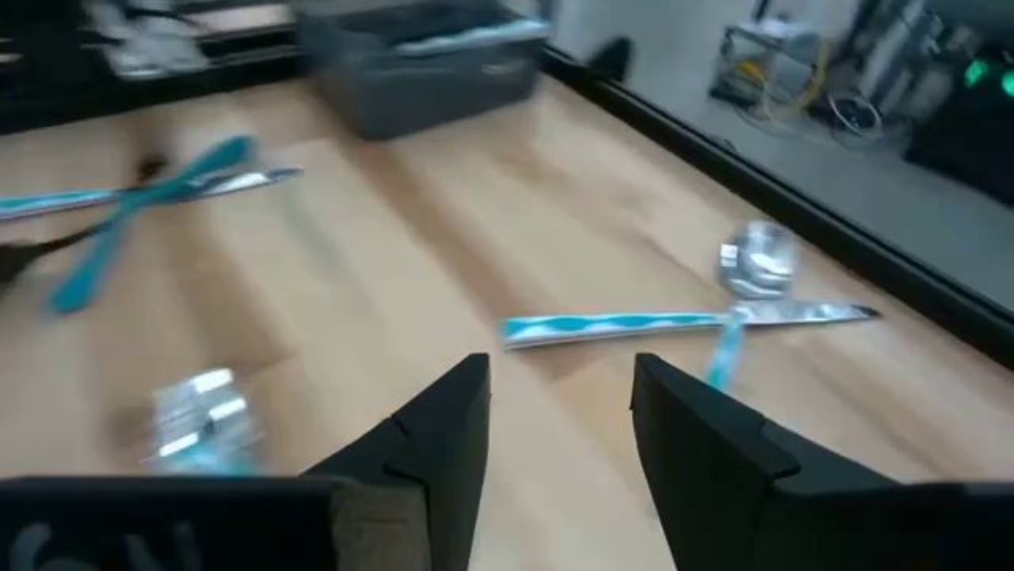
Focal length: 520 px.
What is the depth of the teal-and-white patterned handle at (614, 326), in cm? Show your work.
Real size ~ 12.4 cm
Opposite edges: (501, 334), (724, 319)
Apparent size = sqrt((724 - 501)**2 + (334 - 319)**2) = 224 px
Depth = focal length * real size / apparent size = 520 * 12.4 / 224 = 28.8 cm
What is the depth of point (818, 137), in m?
2.240
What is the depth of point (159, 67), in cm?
40.1
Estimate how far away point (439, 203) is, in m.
0.347
